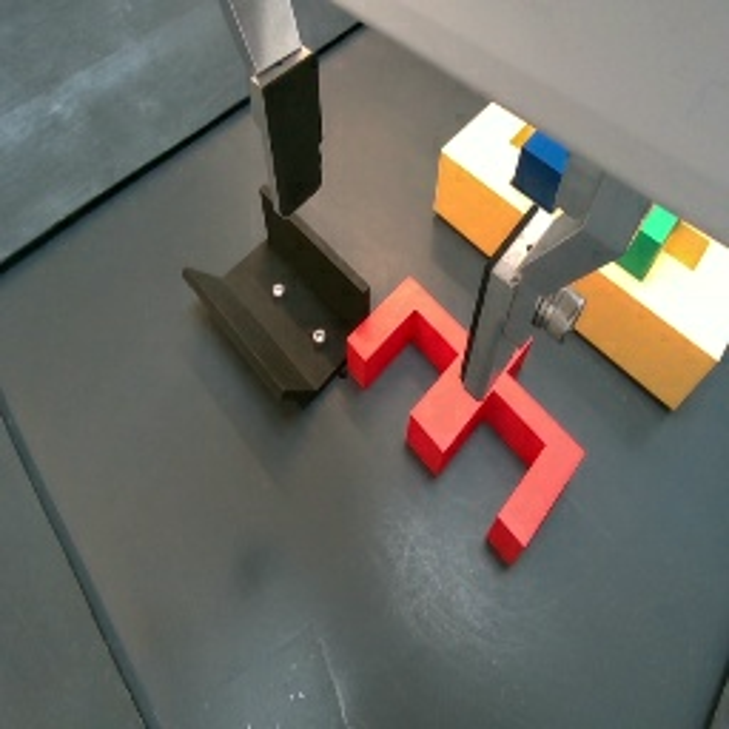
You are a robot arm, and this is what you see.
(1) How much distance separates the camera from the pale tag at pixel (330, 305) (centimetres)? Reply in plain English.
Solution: I can't answer that: there isn't a pale tag in the photo.
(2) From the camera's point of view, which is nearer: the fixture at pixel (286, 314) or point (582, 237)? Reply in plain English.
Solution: Between point (582, 237) and the fixture at pixel (286, 314), the nearer to the camera turns out to be point (582, 237).
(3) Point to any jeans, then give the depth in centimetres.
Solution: I'd need a view that shows the jeans, and this one doesn't.
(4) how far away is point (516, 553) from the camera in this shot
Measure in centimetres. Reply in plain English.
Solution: Point (516, 553) lies at roughly 27.0 cm from the camera.
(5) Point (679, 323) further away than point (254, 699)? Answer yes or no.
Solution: Yes.
